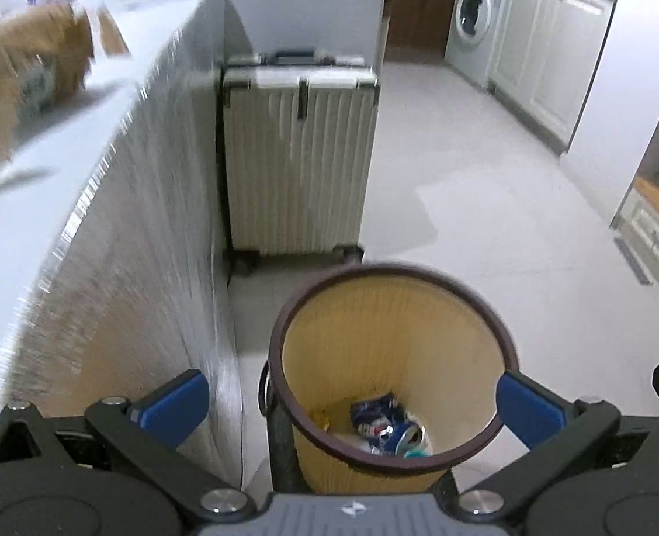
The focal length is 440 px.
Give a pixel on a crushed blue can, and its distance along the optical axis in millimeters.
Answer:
(401, 434), 564 millimeters

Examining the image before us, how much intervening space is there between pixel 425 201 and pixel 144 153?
1.316m

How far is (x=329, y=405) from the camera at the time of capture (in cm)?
61.3

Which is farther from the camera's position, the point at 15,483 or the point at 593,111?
the point at 593,111

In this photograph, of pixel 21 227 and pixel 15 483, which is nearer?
pixel 15 483

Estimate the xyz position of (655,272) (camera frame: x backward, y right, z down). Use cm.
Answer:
(-127.9, 119.1, 1.2)

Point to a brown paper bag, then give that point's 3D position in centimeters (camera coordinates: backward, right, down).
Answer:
(3, 92), at (-15.4, -15.9, -8.5)

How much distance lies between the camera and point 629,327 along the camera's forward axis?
3.637 feet

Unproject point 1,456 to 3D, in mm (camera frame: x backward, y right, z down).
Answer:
(-67, -70, 39)

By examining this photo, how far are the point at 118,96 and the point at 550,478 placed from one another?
28.9 cm

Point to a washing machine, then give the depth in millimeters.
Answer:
(477, 16), 2307 millimeters

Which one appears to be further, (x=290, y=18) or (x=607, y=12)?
(x=607, y=12)

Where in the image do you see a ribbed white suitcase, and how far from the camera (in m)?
[294,150], 0.952 m

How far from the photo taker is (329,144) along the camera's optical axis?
95.2 centimetres

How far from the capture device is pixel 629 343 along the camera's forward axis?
106.0 centimetres

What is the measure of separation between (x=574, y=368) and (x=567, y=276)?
0.377 m

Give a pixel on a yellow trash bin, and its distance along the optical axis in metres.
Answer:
(353, 343), 0.554 metres

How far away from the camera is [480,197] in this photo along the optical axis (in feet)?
5.033

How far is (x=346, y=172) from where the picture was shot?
101.4 centimetres

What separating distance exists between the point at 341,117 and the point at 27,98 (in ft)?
2.525

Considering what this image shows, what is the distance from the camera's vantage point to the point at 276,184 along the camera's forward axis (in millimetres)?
1007

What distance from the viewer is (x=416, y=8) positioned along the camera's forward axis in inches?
106.27
